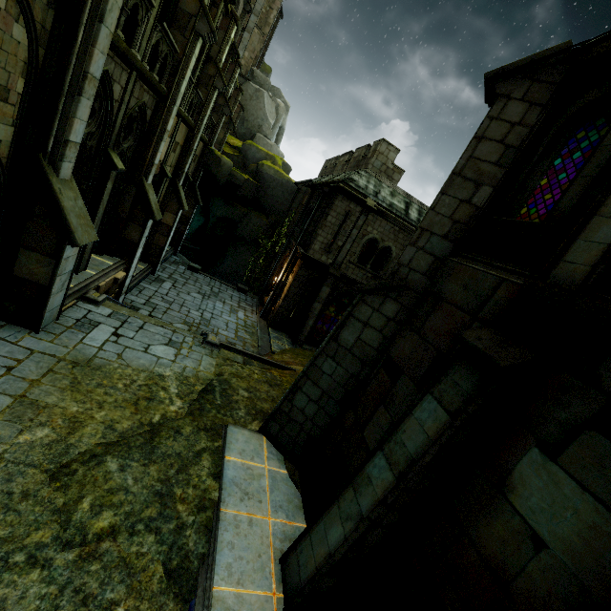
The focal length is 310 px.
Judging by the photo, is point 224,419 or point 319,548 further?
point 224,419

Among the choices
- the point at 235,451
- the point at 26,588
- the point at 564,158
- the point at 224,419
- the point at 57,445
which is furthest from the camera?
the point at 224,419

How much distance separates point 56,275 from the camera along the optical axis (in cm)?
680

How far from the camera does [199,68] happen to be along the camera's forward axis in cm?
1355

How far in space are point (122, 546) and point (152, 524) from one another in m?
0.46

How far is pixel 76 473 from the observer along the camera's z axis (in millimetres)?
4855

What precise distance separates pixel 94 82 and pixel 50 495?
7445 millimetres

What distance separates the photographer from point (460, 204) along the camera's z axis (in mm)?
5414

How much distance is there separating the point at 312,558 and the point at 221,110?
81.7ft

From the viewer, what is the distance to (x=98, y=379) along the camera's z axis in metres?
6.84

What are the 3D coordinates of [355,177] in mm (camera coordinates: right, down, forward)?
(2881, -7382, 17562)

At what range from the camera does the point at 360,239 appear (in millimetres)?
18250

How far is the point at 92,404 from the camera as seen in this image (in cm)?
619

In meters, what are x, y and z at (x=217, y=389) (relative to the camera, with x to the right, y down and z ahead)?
(-2.43, 2.30, 8.40)

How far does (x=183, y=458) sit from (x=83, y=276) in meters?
7.33

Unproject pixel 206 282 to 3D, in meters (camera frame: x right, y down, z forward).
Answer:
(-7.24, -1.71, 22.39)

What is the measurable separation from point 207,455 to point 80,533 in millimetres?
2297

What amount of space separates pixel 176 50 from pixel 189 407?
11.4 metres

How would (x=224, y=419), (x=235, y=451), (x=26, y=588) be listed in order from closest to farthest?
(x=26, y=588)
(x=235, y=451)
(x=224, y=419)

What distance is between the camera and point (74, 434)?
546 cm

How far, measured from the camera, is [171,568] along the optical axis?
4.40 m

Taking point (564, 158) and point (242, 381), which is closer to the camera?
point (564, 158)

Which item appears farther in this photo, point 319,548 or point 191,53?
point 191,53
